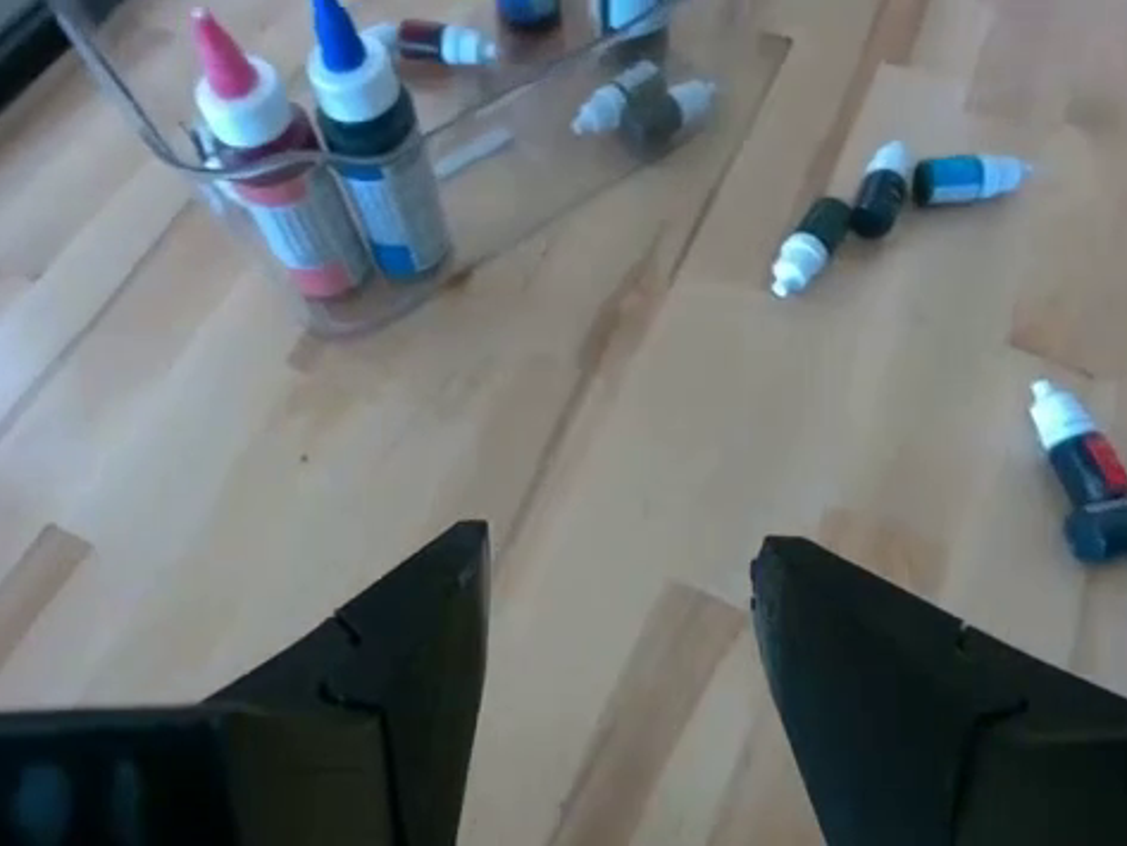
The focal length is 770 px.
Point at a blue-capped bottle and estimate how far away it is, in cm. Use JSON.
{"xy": [365, 117], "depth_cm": 26.1}
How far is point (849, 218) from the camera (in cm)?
32.1
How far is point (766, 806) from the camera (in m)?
0.24
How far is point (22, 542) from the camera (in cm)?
29.1
